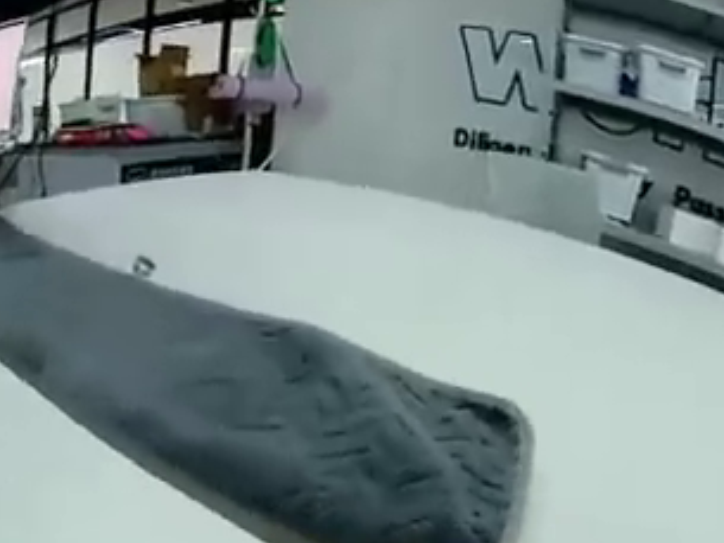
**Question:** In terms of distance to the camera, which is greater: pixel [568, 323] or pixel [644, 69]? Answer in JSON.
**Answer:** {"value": "pixel [644, 69]"}

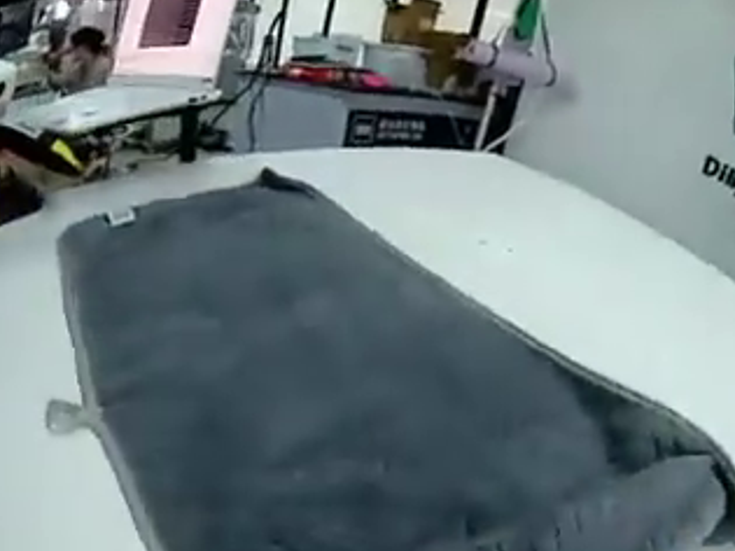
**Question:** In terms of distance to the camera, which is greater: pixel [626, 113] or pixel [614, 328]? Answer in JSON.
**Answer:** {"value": "pixel [626, 113]"}

